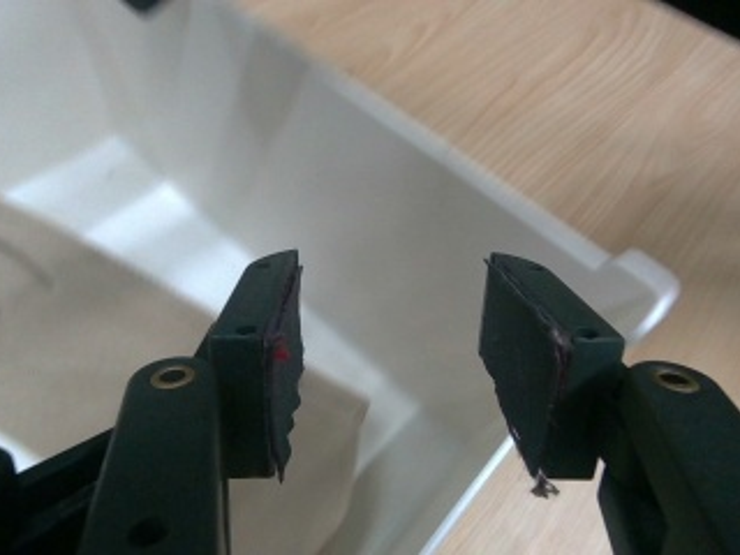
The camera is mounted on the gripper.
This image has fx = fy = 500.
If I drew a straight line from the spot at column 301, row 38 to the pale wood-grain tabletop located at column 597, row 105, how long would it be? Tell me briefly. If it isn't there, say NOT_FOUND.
The distance is about 24.0 cm.
